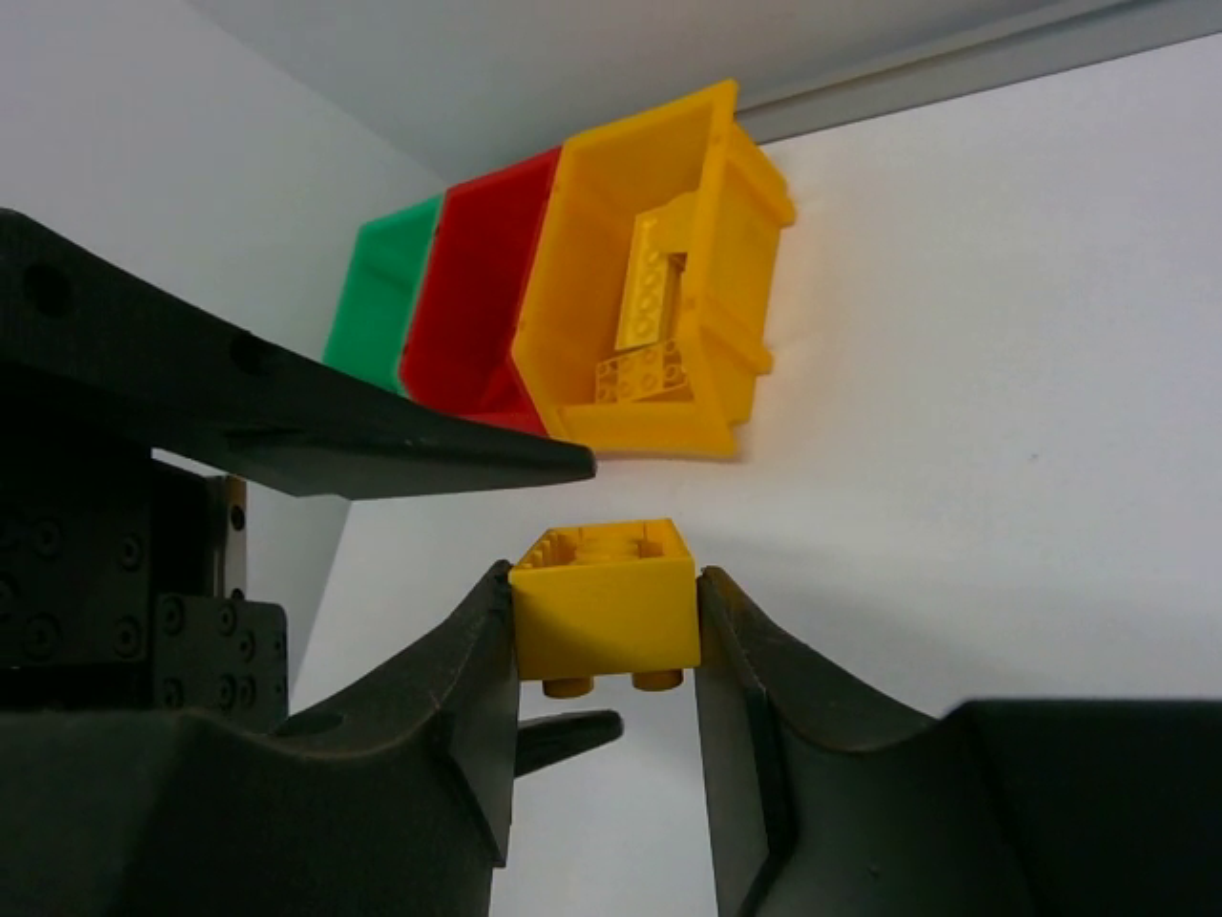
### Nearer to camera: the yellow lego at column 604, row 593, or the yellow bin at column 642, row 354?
The yellow lego

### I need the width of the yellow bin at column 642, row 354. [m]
About 0.130 metres

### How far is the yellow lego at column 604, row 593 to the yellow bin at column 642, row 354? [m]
About 0.313 metres

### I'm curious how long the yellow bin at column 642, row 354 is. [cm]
About 18.4 centimetres

